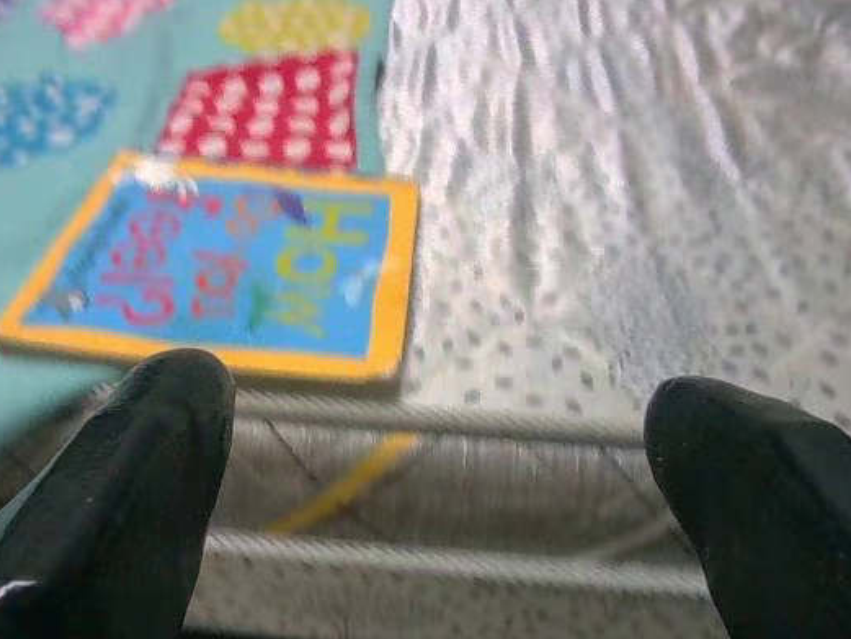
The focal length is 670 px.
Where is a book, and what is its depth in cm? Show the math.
Position in the image: (276, 270)
Edges: (50, 248), (409, 286)
Size in the image = sqrt((409 - 50)^2 + (286 - 248)^2) = 361 px
True size: about 18.9 cm
Distance from the camera = focal length * true size / size in the image = 670 * 18.9 / 361 = 35.1 cm
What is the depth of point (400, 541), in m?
0.31
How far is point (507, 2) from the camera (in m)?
0.62
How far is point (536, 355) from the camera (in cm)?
32.5
